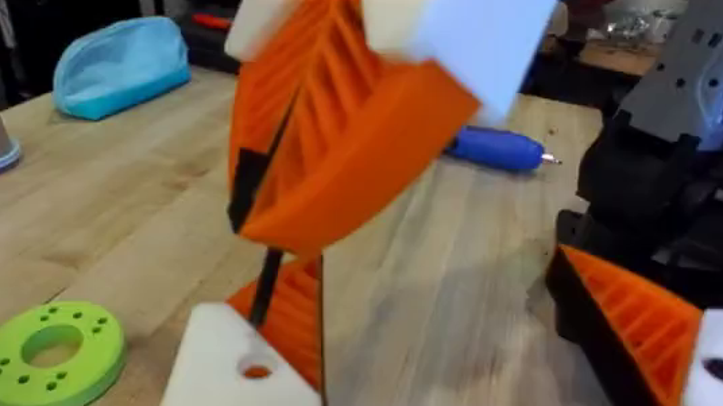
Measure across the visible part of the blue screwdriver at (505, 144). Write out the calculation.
True size ≈ 4.7 cm
Opposite edges: (500, 169), (508, 130)
Size in pixels = √((508 − 500)² + (169 − 130)²) = 40 px
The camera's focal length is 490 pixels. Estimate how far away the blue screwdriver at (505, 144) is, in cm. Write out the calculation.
Depth = focal length × true size / size in pixels = 490 × 4.7 / 40 = 57.6 cm
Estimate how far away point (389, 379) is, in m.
0.350
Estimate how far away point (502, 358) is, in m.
0.375
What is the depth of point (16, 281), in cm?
39.9
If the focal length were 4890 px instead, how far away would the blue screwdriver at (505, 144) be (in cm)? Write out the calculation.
Depth = focal length × true size / size in pixels = 4890 × 4.7 / 40 = 574.6 cm
